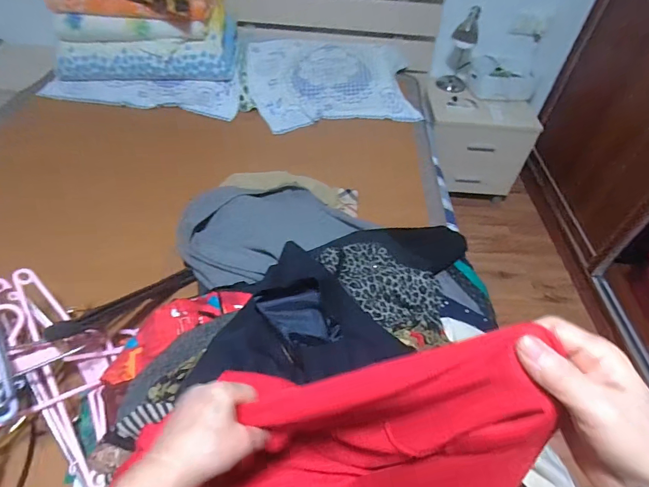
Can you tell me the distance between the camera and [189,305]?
2.573 feet

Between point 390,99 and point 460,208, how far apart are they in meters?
0.65

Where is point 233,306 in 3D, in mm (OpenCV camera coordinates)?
(-177, 122, 776)

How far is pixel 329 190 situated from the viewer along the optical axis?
1173 millimetres

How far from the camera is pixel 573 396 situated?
236 mm

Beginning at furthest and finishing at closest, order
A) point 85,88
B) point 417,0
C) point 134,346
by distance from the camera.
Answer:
point 417,0 > point 85,88 > point 134,346

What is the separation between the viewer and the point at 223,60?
55.46 inches

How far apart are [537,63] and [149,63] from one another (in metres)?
1.53

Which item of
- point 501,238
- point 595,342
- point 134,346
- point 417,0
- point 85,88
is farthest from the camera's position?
point 501,238

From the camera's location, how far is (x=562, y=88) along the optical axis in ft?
5.58

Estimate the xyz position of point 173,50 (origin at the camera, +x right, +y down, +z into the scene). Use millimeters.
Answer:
(-514, -659, 1371)

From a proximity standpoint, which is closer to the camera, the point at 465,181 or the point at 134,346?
the point at 134,346

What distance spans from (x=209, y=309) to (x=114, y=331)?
0.771ft

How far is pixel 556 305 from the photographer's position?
5.143 ft

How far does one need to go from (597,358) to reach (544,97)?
1850 mm

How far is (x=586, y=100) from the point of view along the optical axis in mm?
1594

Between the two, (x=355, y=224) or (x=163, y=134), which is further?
(x=163, y=134)

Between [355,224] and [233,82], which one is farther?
[233,82]

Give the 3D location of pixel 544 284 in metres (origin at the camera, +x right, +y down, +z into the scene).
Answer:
(0.889, 0.165, 1.628)

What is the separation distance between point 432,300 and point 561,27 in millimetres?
1465

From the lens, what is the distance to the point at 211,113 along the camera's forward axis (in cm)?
146.0

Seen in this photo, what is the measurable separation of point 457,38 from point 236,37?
0.89 m

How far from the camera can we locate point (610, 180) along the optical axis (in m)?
1.49
